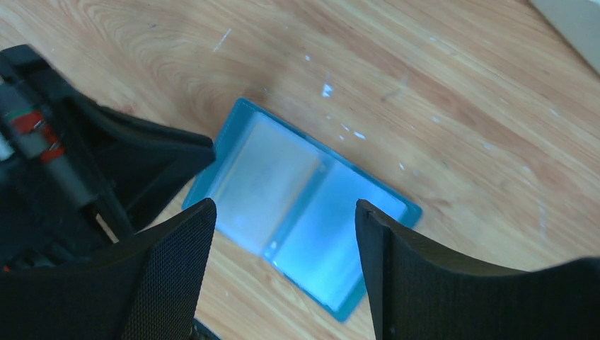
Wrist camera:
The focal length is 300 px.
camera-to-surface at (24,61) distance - 12.8 centimeters
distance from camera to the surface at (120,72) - 26.2 centimeters
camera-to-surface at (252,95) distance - 24.1 centimeters
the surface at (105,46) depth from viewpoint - 26.2 centimeters
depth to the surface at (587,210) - 20.4 centimeters
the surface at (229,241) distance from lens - 25.6 centimeters
